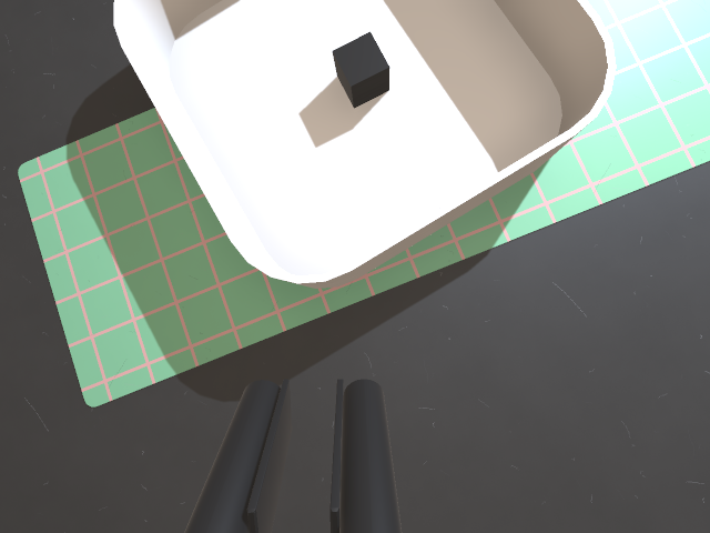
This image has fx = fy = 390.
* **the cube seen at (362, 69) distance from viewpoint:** 265 millimeters
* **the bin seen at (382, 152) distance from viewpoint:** 289 millimeters
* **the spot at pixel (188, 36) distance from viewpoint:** 310 millimeters
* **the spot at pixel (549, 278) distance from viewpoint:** 274 millimeters
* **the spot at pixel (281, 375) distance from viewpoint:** 281 millimeters
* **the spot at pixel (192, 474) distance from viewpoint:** 278 millimeters
